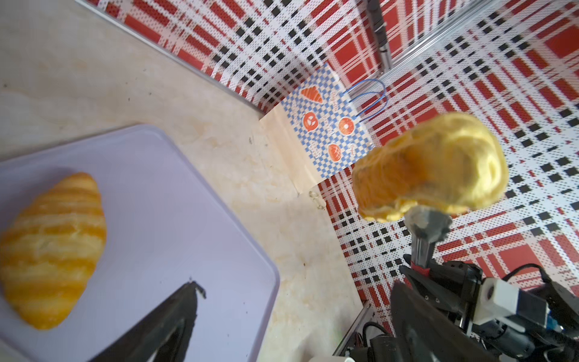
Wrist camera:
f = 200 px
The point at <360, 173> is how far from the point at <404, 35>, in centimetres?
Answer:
75.9 centimetres.
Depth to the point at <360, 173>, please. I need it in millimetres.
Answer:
208 millimetres.
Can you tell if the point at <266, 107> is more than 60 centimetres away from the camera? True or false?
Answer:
True.
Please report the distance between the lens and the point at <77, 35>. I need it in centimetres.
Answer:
32.6 centimetres.
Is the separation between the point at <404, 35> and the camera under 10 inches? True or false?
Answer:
False.
